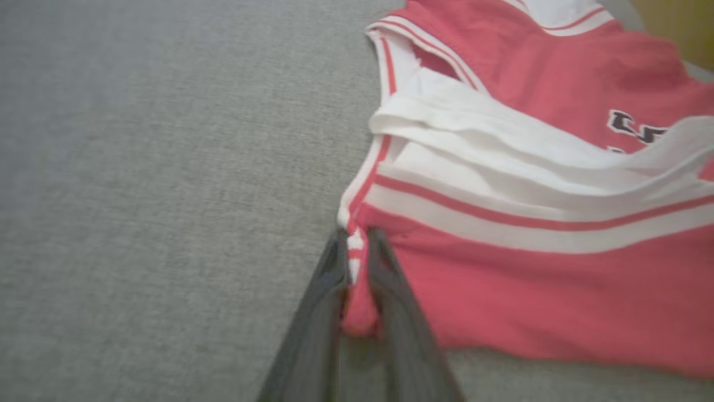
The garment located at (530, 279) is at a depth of 9.9 cm.
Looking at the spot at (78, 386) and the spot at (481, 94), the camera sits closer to the spot at (78, 386).
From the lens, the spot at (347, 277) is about 7.7 cm away.
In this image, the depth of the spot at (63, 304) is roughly 7.5 cm.
